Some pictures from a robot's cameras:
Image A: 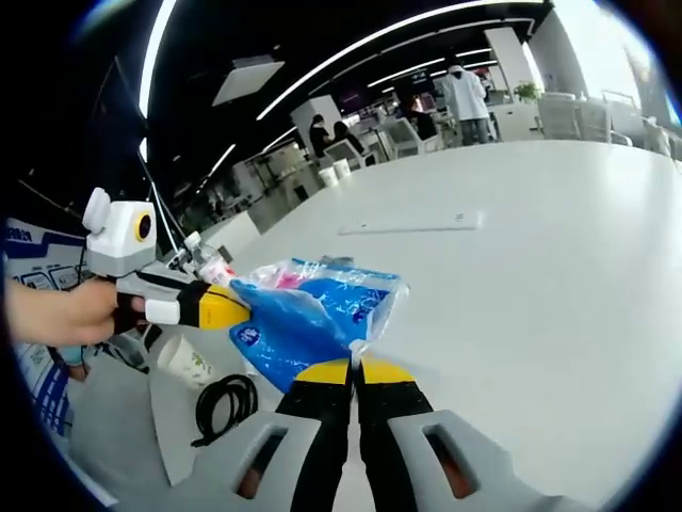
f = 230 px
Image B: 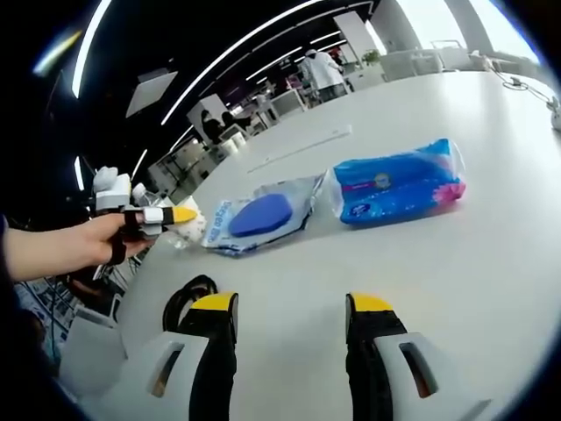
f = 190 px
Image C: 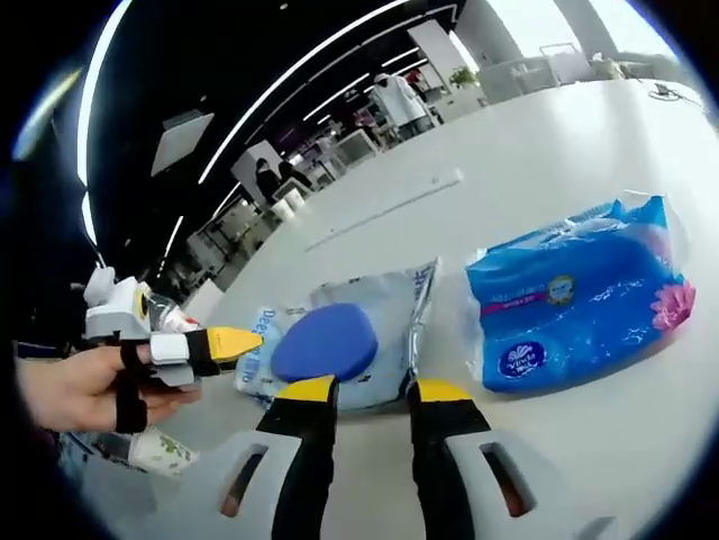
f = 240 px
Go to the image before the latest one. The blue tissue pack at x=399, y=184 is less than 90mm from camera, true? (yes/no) No
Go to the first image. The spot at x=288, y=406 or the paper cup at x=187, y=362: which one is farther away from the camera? The paper cup at x=187, y=362
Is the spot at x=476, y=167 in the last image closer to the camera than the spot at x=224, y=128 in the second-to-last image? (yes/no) Yes
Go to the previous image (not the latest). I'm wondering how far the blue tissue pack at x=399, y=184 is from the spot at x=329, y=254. About 101mm
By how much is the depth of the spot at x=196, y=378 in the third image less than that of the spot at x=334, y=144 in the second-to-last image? 212mm
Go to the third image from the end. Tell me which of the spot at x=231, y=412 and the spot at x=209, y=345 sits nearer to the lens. The spot at x=231, y=412
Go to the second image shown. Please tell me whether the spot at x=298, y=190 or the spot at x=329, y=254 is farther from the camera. The spot at x=298, y=190
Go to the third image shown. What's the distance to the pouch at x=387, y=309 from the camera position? About 171mm
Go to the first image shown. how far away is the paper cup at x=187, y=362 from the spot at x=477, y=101 About 2887mm
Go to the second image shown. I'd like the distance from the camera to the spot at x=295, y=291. About 155mm
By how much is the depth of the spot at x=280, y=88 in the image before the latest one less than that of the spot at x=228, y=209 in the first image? 2006mm
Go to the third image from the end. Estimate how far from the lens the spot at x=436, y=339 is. About 195mm
